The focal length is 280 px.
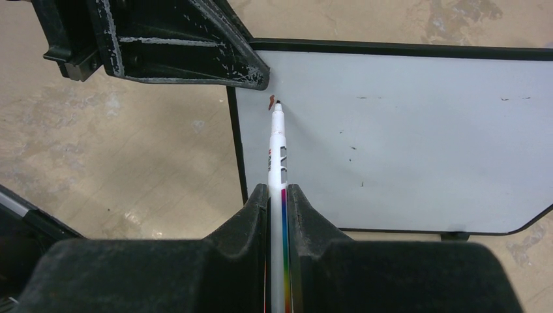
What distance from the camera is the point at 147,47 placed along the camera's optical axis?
5.96 inches

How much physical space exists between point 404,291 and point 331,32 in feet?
1.26

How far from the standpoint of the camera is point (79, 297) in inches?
1.18

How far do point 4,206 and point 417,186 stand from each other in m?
0.45

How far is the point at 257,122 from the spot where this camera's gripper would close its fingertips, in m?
0.07

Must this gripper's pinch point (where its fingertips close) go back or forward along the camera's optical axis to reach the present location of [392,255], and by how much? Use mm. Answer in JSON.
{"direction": "back", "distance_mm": 117}

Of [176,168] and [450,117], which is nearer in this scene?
[450,117]

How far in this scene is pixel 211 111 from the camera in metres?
0.35

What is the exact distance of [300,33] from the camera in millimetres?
365

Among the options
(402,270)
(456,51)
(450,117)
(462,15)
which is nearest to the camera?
(402,270)

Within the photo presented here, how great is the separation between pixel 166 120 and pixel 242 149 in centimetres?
16.7

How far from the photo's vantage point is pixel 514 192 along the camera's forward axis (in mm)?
254

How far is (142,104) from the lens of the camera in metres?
0.35

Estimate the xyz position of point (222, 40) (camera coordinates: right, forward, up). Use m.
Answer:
(-0.031, 0.150, 0.064)

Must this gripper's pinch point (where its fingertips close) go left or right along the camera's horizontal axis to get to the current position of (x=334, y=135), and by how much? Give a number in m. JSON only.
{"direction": "right", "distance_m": 0.041}

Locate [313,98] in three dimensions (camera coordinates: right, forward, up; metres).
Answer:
(0.022, 0.190, 0.042)

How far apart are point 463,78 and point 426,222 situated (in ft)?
0.57

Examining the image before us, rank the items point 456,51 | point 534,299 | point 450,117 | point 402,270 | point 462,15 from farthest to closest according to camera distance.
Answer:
point 462,15, point 534,299, point 450,117, point 456,51, point 402,270

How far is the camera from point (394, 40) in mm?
367

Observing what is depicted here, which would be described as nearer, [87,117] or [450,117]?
[450,117]

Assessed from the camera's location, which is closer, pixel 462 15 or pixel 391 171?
pixel 391 171

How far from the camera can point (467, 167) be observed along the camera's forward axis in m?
0.23

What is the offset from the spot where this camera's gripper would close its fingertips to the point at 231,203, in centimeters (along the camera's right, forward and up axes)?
(-5.8, 18.6, -3.5)

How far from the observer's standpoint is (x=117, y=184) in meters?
0.34

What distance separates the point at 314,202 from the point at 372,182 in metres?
0.06

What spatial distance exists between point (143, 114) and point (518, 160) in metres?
0.38

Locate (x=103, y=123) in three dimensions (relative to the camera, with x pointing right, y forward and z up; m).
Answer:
(-0.218, 0.343, 0.046)
